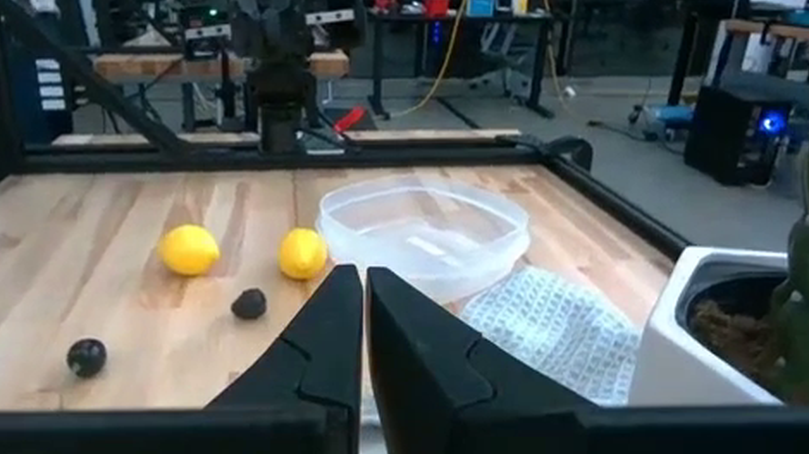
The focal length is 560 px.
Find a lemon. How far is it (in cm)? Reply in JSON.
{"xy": [190, 246], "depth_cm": 47.8}
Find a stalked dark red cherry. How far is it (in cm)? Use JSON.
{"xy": [86, 358], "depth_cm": 36.4}
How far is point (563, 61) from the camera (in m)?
4.857
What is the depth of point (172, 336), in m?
0.411
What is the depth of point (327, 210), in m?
0.515
